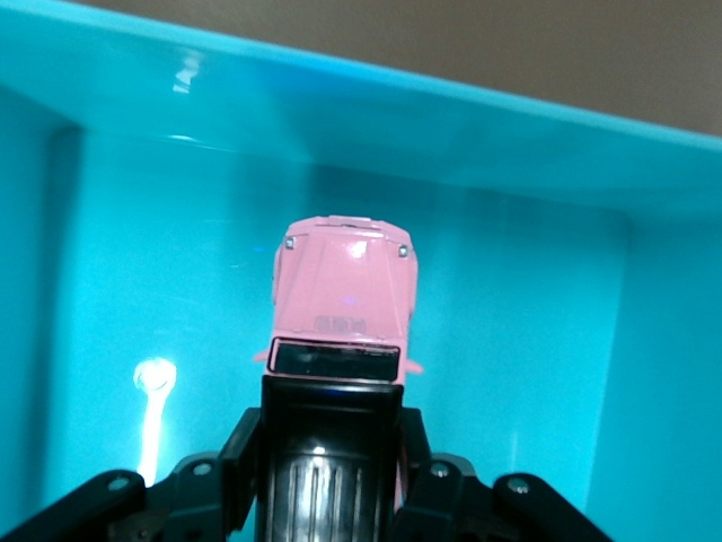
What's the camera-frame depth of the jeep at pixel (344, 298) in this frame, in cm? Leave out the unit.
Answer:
15.0
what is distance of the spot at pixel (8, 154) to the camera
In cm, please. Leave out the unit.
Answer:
16.2
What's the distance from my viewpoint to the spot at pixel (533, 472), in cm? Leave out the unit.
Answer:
25.2
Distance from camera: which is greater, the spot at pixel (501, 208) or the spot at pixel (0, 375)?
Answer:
spot at pixel (501, 208)
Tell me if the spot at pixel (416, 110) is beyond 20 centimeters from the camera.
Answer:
no
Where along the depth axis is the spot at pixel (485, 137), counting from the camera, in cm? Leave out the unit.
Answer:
15.8
